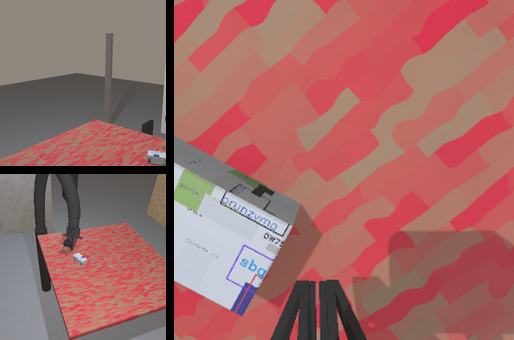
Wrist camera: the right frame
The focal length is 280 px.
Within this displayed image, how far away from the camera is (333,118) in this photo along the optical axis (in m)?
0.123

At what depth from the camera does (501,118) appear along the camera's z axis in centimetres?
12.7

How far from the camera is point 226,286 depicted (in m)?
0.104

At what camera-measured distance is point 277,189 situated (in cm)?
12.7

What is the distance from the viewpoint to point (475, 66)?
0.402 ft

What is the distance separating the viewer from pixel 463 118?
0.126m

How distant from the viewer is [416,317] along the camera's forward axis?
0.466 ft

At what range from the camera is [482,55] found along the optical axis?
0.122 m

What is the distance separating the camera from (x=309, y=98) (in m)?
0.121
